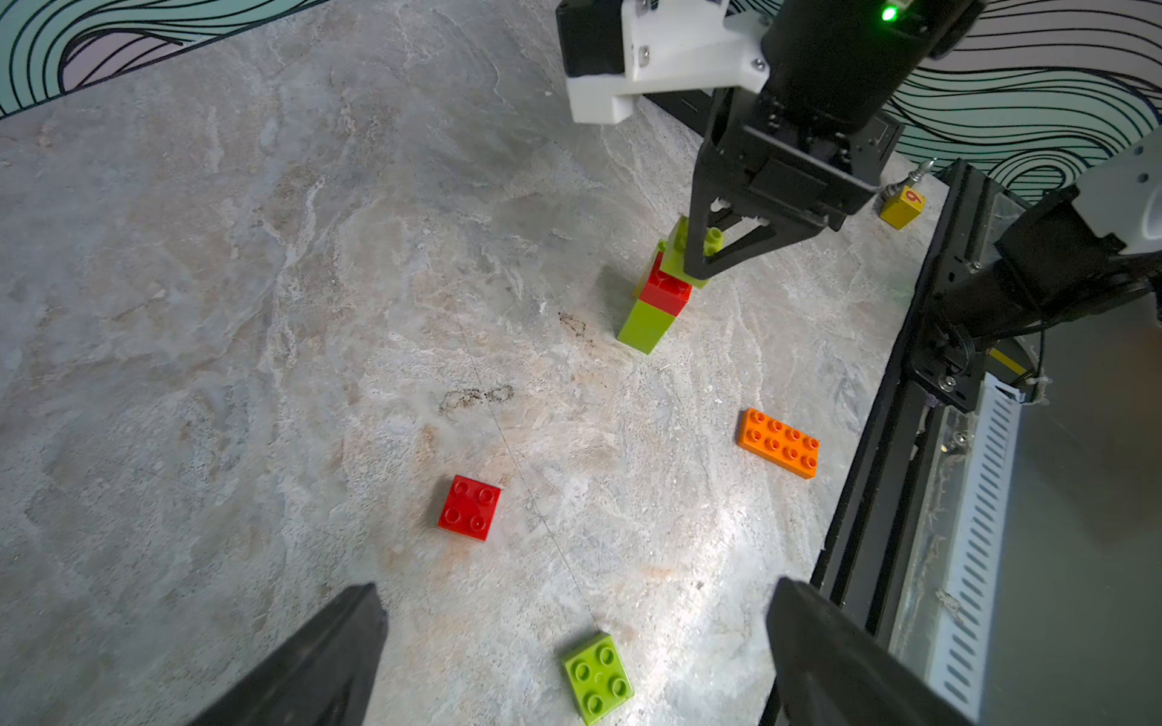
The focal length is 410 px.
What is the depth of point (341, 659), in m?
0.078
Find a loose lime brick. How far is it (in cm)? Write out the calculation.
Position in the image: (597, 678)
Endpoints: (571, 688), (624, 667)
Size in pixels = √((624 − 571)² + (688 − 667)²) = 57 px
True size ≈ 3.4 cm
Distance = focal length × true size / size in pixels = 410 × 3.4 / 57 = 24.5 cm
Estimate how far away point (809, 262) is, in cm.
43.5
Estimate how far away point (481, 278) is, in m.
0.351
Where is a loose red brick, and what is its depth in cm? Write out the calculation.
Position in the image: (469, 507)
Endpoints: (446, 500), (493, 515)
Size in pixels = √((493 − 446)² + (515 − 500)²) = 49 px
True size ≈ 3.2 cm
Distance = focal length × true size / size in pixels = 410 × 3.2 / 49 = 26.8 cm
